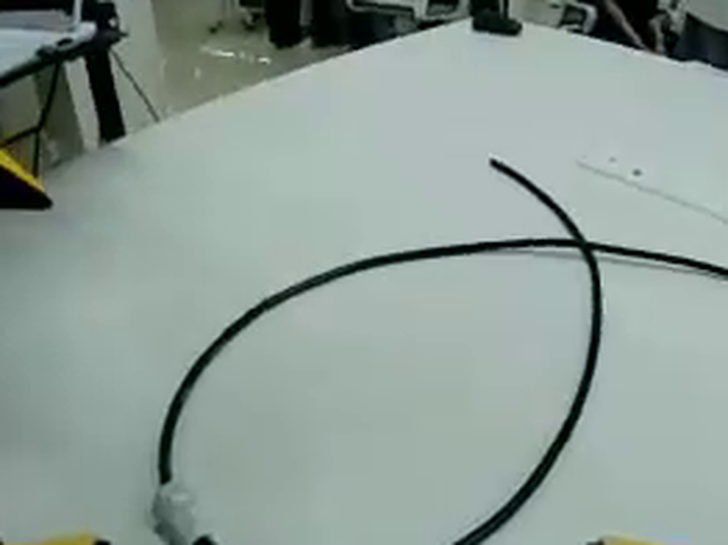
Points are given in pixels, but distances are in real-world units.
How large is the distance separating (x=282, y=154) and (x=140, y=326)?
270 mm

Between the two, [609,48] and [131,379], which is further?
[609,48]

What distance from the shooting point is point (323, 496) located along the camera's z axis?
0.265m

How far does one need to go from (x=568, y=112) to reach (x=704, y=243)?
0.962 feet

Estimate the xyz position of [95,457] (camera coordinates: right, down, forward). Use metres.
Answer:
(-0.144, 0.099, 0.281)

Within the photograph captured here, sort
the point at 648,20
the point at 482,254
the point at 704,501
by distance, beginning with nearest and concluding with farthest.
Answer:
the point at 704,501, the point at 482,254, the point at 648,20

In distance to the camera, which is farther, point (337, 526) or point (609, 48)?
point (609, 48)

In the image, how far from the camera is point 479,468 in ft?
0.902

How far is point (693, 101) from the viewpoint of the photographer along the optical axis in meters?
0.745

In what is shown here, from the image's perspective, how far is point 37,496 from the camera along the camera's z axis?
0.257m

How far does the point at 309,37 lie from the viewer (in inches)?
150.65

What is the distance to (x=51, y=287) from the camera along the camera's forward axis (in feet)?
1.333

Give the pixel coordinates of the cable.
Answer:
[596,329]

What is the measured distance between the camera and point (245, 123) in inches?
25.90

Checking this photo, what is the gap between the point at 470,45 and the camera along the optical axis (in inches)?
37.11

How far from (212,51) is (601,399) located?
4097 mm

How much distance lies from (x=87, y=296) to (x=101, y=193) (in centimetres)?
17.1

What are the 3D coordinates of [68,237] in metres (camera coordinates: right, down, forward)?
(-0.258, -0.032, 0.465)
